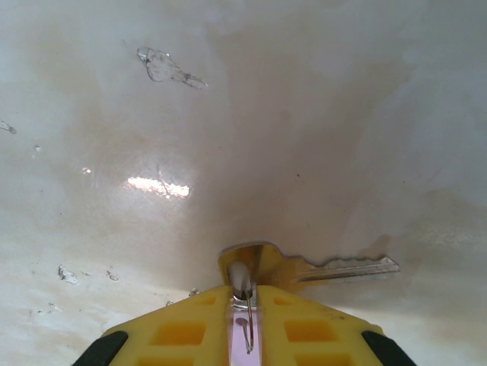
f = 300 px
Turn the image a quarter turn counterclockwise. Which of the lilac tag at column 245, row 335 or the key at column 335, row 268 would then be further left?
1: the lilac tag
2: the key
2
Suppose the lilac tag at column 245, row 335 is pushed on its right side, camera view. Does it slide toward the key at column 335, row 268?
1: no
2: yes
1
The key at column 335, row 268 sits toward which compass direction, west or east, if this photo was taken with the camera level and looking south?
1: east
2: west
2
